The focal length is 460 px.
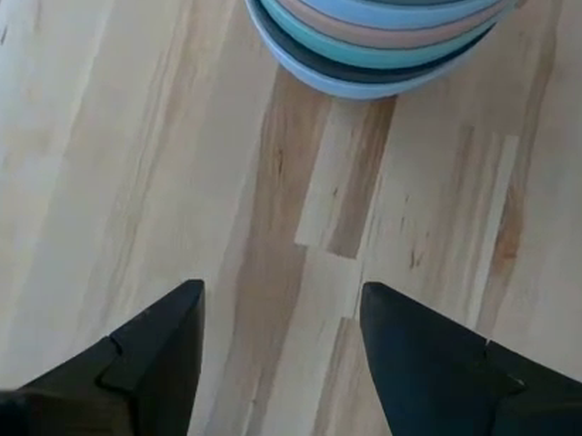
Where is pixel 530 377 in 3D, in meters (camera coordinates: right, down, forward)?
(0.032, 0.022, 0.064)

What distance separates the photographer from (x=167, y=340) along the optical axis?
74 millimetres

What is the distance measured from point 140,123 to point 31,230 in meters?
0.111

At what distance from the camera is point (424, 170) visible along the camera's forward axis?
332 mm

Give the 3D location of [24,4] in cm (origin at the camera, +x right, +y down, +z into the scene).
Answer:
(-20.6, -16.5, 33.7)

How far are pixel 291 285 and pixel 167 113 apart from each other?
0.502ft

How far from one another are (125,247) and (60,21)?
0.182m

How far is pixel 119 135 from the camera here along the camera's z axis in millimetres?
328

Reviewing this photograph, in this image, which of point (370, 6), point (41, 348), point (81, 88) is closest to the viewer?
point (370, 6)

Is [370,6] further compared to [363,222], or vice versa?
[363,222]

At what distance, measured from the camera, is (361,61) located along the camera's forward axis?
217mm

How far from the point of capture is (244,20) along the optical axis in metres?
0.341

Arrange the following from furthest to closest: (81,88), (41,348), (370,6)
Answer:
(81,88) > (41,348) > (370,6)

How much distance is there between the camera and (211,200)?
0.325m

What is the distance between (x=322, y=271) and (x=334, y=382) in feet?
0.250

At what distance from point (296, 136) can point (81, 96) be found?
16.4 cm

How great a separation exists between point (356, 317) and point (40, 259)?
0.751 feet

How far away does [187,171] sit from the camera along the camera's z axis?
327mm

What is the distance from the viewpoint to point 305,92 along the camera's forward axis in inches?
13.22

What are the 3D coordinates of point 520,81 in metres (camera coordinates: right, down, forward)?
(0.162, -0.097, 0.341)

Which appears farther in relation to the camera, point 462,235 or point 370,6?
point 462,235

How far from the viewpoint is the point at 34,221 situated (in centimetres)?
31.9
